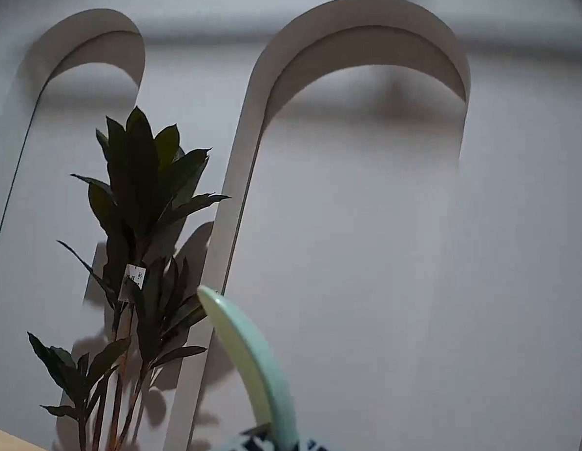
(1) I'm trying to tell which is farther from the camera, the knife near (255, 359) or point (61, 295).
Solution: point (61, 295)
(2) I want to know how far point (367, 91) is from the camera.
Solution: 1.92 m
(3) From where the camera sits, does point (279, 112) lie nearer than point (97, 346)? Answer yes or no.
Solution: no
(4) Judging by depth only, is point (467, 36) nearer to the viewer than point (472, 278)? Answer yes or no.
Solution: no
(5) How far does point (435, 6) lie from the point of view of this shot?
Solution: 1.73 m
